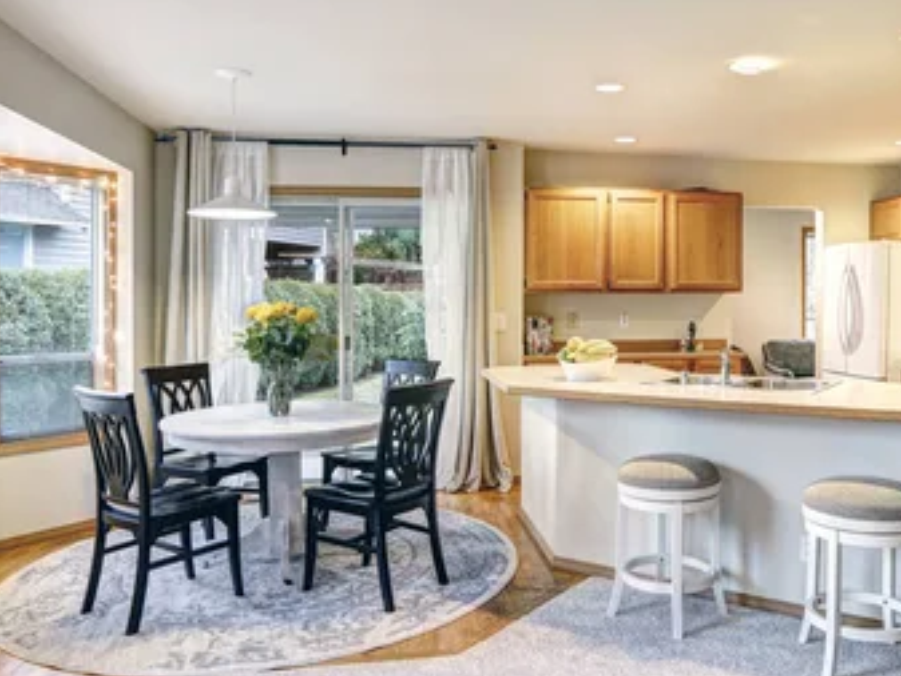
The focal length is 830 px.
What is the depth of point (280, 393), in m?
3.906
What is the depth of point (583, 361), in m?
4.121
